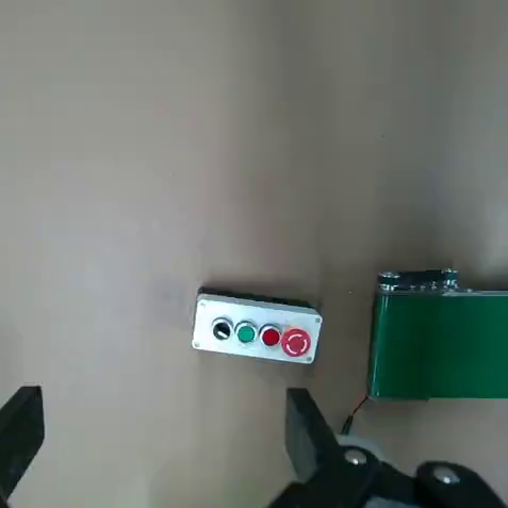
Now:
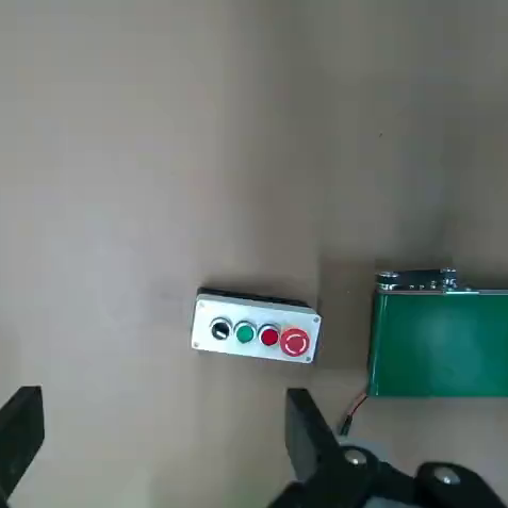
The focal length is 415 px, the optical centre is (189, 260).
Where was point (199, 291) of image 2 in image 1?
[200, 291]
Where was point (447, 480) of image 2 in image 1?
on the gripper
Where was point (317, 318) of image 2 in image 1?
[319, 319]
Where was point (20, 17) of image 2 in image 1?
[23, 17]
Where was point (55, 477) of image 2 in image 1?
[56, 477]
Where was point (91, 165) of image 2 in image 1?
[92, 165]
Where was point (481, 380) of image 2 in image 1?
[481, 381]
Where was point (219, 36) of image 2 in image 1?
[222, 38]
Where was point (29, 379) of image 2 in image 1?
[29, 379]
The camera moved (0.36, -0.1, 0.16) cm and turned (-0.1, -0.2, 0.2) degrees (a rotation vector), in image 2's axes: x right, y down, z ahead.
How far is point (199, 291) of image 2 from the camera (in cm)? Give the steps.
In image 1: (200, 291)
Lens distortion: small
With the camera's turn undone = (200, 291) rotated by (0.1, 0.2, -0.2) degrees = (202, 290)
Disparity in x = 202 − 199 = 3 px, too small to triangulate
Depth ≈ 62.2 cm
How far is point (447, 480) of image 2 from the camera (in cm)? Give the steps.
In image 1: it moves with the camera, so can't triangulate
Depth ≈ 8.7 cm
